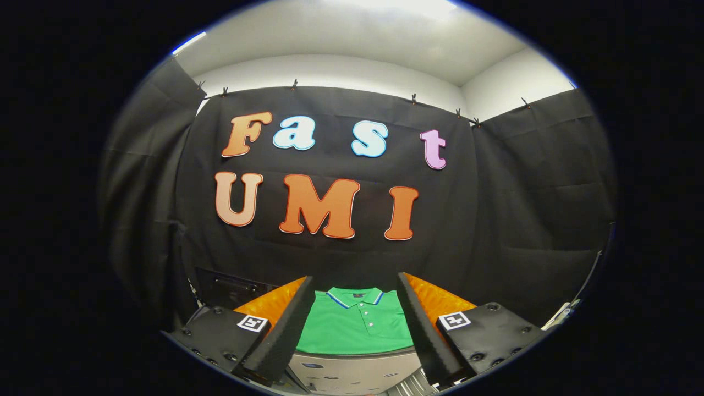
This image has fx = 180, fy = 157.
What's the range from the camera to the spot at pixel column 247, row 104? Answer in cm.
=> 89.1
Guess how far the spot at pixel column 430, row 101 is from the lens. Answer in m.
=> 1.447
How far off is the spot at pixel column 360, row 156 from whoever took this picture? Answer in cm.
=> 100.6
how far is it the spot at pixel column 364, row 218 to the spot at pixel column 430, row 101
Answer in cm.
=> 156.4
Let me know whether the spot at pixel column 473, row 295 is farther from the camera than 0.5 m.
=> Yep
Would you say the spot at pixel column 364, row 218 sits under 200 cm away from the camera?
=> Yep
